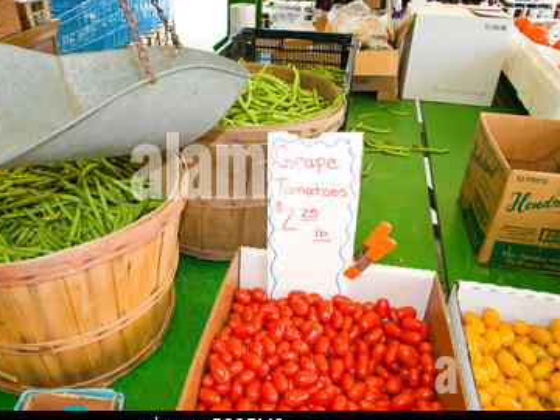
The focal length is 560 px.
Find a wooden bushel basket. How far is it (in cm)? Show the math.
Position in the image: (249, 209)
Opposite edges: (193, 255), (316, 75)
Span in the image = sqrt((316 - 193)^2 + (255 - 75)^2) = 218 px
Actual span: about 39.5 cm
Depth = focal length * actual span / span in the image = 560 * 39.5 / 218 = 101.5 cm
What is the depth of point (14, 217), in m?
0.844
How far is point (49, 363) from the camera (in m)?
0.792
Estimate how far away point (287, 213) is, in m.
0.807
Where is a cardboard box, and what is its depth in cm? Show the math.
Position in the image: (361, 291)
Opposite edges: (212, 313), (448, 322)
Span in the image = sqrt((448 - 212)^2 + (322 - 313)^2) = 236 px
Actual span: about 35.9 cm
Depth = focal length * actual span / span in the image = 560 * 35.9 / 236 = 85.2 cm
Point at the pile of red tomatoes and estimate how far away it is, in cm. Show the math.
Position in the image: (319, 357)
Opposite edges: (207, 357), (434, 360)
Span in the image = sqrt((434 - 207)^2 + (360 - 357)^2) = 227 px
Actual span: about 31.7 cm
Depth = focal length * actual span / span in the image = 560 * 31.7 / 227 = 78.2 cm
